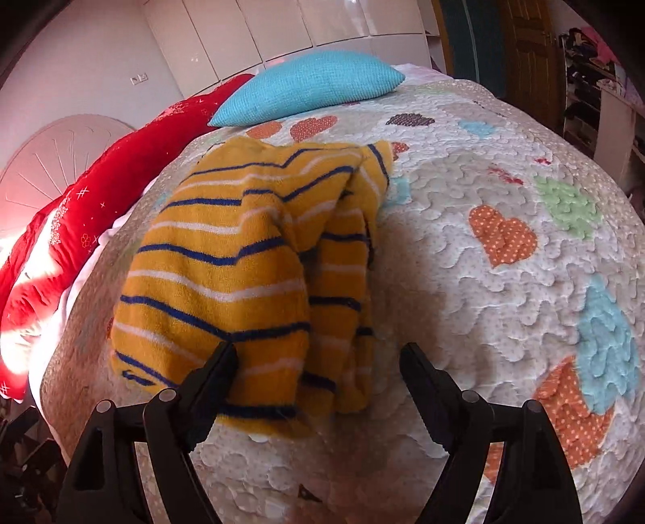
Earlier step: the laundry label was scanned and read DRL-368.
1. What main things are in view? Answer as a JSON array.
["striped yellow cloth item", "turquoise pillow", "red bedding", "quilted bedspread", "black gripper", "wooden door", "shelves"]
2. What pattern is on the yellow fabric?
Blue and whitish stripes
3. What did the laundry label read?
DRL-368
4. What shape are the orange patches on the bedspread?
They are heart-shaped.
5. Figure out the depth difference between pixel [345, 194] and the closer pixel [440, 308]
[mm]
34
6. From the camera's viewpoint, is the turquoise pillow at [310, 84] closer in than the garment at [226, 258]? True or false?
False
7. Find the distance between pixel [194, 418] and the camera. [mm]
64
